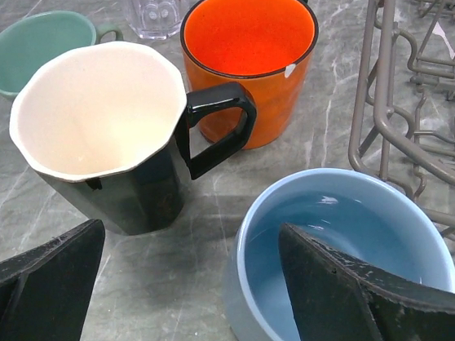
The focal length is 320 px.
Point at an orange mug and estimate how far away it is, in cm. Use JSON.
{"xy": [251, 39], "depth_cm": 24.9}
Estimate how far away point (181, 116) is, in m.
0.14
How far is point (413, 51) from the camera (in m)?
0.29
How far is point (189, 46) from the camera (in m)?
0.21
